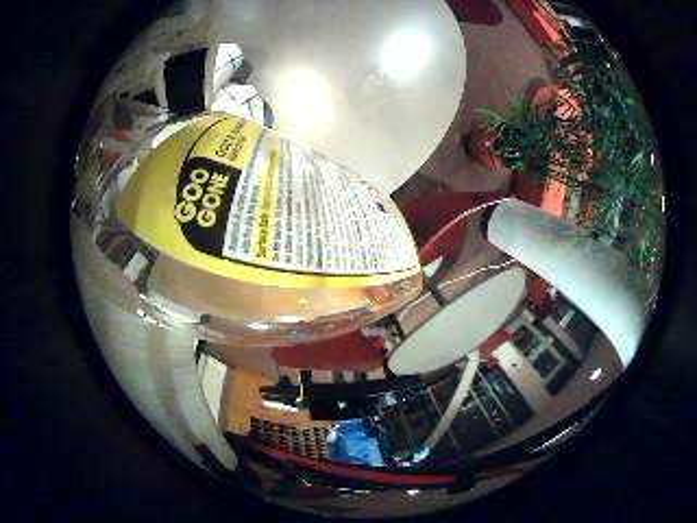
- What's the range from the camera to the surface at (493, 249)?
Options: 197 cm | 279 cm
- 197 cm
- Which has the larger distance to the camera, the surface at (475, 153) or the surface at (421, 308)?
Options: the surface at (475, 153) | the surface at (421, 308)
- the surface at (421, 308)
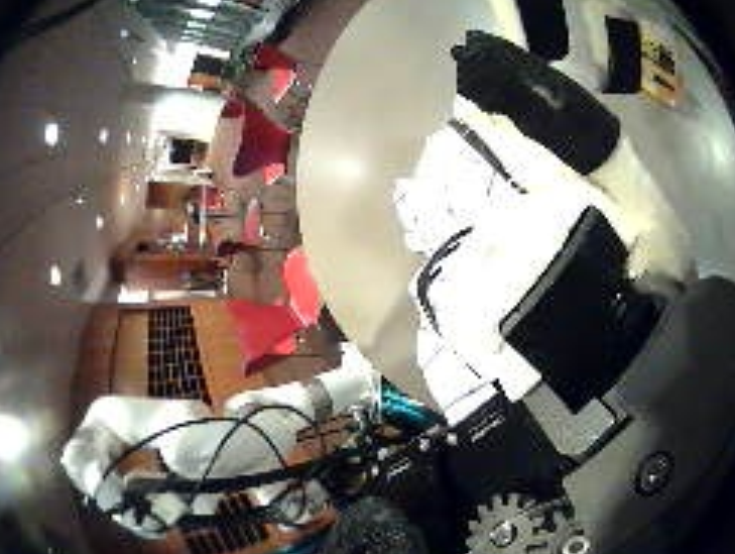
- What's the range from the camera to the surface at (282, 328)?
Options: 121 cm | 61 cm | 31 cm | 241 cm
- 121 cm
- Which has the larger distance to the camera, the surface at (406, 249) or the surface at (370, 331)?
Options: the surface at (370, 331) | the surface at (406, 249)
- the surface at (370, 331)
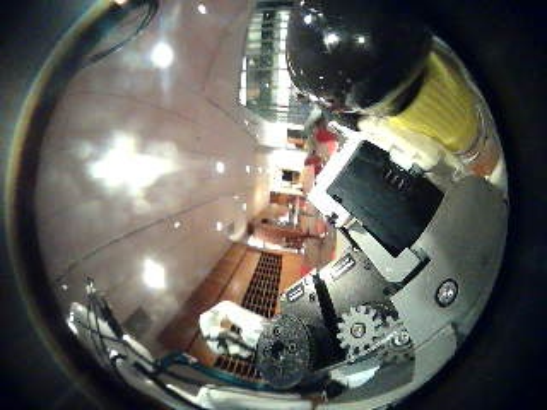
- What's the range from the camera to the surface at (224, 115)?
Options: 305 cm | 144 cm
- 305 cm
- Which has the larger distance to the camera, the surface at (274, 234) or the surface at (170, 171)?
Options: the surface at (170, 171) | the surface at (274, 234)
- the surface at (274, 234)
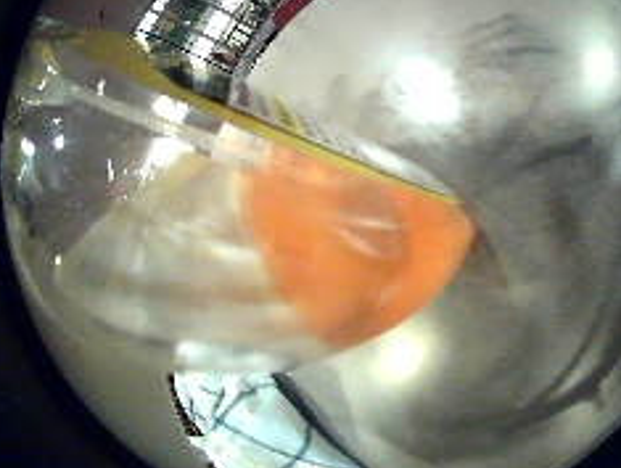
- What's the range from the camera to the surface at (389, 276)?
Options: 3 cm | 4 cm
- 3 cm
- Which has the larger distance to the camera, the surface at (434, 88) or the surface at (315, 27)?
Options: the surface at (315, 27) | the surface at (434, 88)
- the surface at (315, 27)
